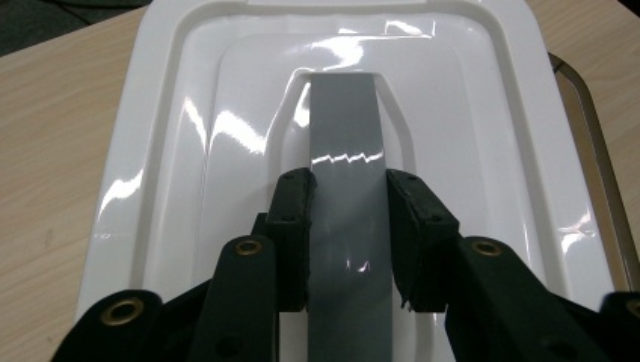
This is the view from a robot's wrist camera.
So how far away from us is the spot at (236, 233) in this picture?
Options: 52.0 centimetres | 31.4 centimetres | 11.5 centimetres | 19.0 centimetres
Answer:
11.5 centimetres
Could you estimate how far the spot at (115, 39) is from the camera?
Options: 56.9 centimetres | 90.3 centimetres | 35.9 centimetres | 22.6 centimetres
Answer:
35.9 centimetres
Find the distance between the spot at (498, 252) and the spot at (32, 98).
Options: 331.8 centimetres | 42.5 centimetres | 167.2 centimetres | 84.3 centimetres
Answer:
42.5 centimetres
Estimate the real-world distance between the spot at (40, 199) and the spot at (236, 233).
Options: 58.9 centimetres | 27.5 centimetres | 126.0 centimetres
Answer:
27.5 centimetres
